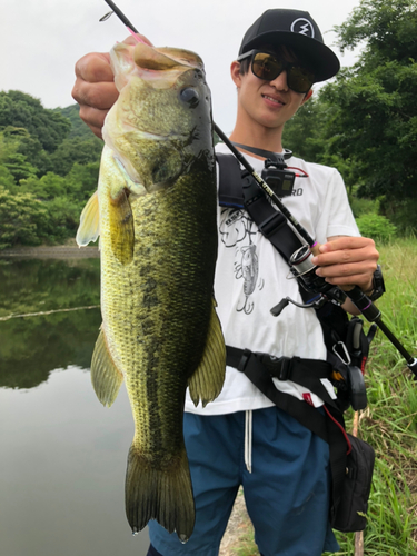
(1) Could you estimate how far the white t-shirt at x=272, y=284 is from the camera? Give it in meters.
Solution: 1.051
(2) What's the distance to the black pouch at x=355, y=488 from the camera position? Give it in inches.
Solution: 41.4
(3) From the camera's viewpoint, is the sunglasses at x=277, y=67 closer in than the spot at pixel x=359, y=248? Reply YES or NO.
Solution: NO
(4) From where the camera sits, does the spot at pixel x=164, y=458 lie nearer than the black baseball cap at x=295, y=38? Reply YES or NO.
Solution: YES
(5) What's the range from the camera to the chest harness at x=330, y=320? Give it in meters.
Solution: 1.107
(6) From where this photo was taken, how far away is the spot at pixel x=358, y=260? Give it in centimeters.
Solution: 94.4
